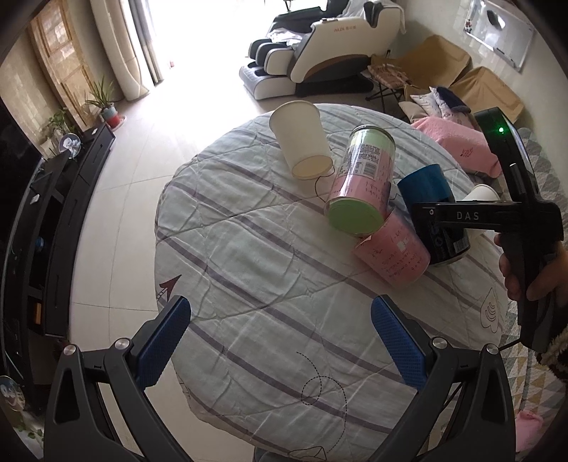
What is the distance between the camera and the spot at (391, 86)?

109.9 centimetres, roughly.

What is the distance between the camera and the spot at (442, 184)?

19.9 centimetres, roughly.

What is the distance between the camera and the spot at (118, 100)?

160.3 centimetres, roughly.

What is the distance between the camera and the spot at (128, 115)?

152.0 centimetres, roughly.

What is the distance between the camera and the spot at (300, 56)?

112.0 centimetres, roughly.

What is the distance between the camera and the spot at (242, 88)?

159.4 centimetres, roughly.

